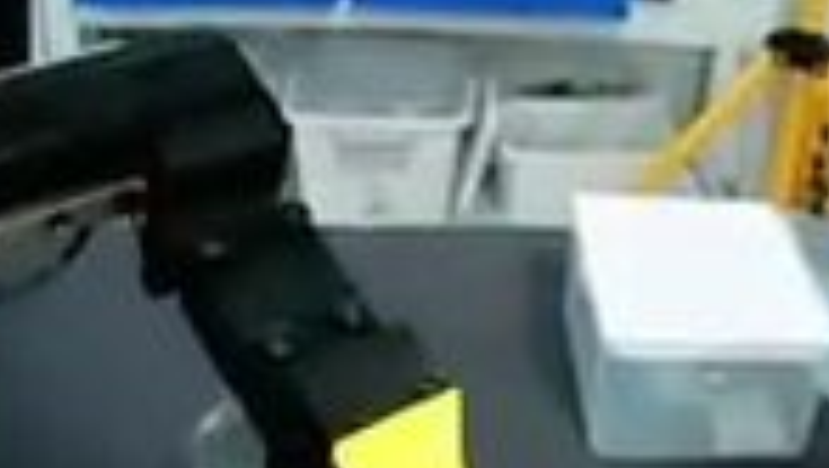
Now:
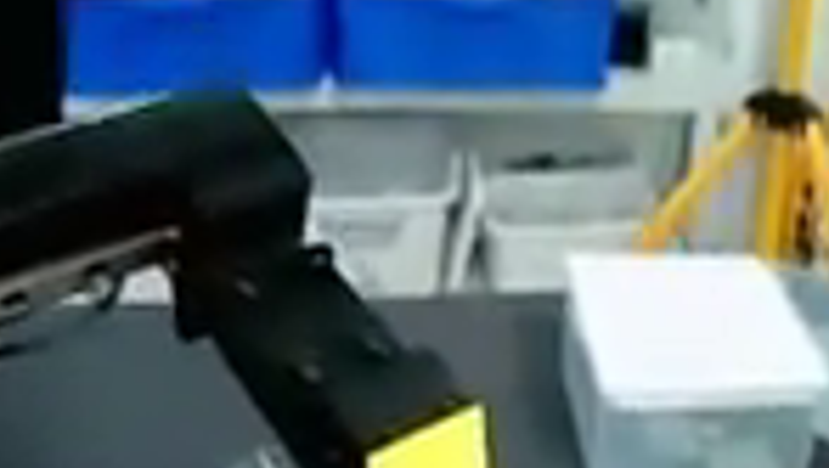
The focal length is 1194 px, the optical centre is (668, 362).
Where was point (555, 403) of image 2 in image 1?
[556, 345]
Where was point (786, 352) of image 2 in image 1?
[795, 306]
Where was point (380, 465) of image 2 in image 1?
[347, 452]
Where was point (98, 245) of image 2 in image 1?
[60, 196]
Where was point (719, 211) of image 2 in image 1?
[734, 147]
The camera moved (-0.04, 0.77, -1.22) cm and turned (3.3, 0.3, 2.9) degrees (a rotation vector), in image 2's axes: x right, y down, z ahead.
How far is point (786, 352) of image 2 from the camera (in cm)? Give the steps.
In image 1: (795, 306)
Lens distortion: small
Without the rotation = (795, 306) rotated by (-3.3, -0.3, -2.9) degrees = (787, 369)
Disparity in y = 369 - 352 = 17 px
Pixels from centre = 369 - 362 = 7 px
Depth = (focal length * move down - pixels from centre * move ahead) / disparity = (1194 * 0.77 - 7 * (-1.22)) / 17 = (919.38 - (-8.54)) / 17 = 927.92 / 17 = 54.6 cm
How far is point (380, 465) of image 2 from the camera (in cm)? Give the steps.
In image 1: (347, 452)
Lens distortion: too large to triangulate
Depth ~ 16.0 cm
